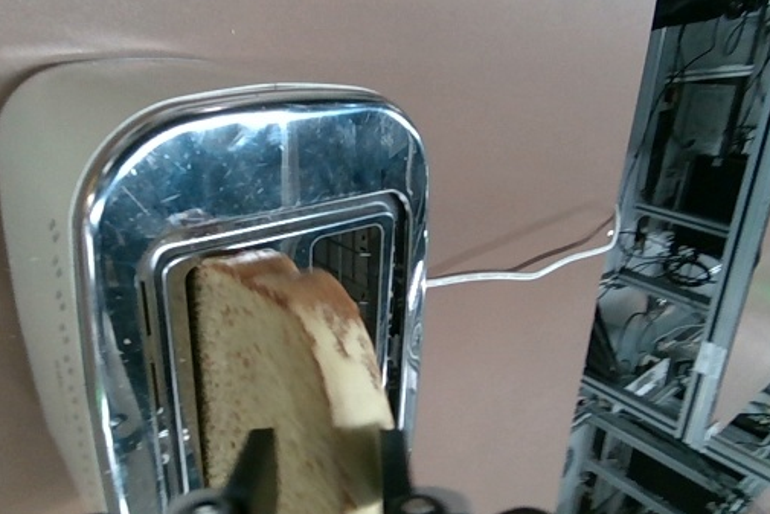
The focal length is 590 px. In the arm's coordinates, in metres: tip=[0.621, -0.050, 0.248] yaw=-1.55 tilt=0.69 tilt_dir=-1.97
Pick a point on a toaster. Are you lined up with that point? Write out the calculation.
Toaster: pixel (43, 258)
Going straight down, the gripper lands at: (322, 454)
Offset right in the image ≈ -0.044 m
Offset up in the image ≈ 0.036 m
Image right, in the arm's axes = (cos(yaw), sin(yaw)) = (cos(-1.55), sin(-1.55)) = (0.021, -1.000)
Image up, in the arm's axes = (-sin(yaw), cos(yaw)) = (1.000, 0.021)
Move = offset right × image right + offset up × image up = -0.044 × (0.021, -1.000) + 0.036 × (1.000, 0.021) = (0.035, 0.045) m
New position = tip + move = (0.621, -0.050) + (0.035, 0.045) = (0.656, -0.005) m
Distance to move = √(0.035² + 0.045²) = 0.057 m
Lined up (within 0.02 m)? 0.057 ≥ 0.02, so no
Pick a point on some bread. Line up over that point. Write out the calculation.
Bread: pixel (279, 380)
Going straight down, the gripper lands at: (322, 454)
Offset right in the image ≈ 0.000 m
Offset up in the image ≈ 0.012 m
Image right, in the arm's axes = (cos(yaw), sin(yaw)) = (cos(-1.55), sin(-1.55)) = (0.021, -1.000)
Image up, in the arm's axes = (-sin(yaw), cos(yaw)) = (1.000, 0.021)
Move = offset right × image right + offset up × image up = 0.000 × (0.021, -1.000) + 0.012 × (1.000, 0.021) = (0.012, 0.000) m
New position = tip + move = (0.621, -0.050) + (0.012, 0.000) = (0.633, -0.050) m
Distance to move = √(0.012² + 0.000²) = 0.012 m
Lined up before the move (within 0.02 m)? 0.012 < 0.02, so yes
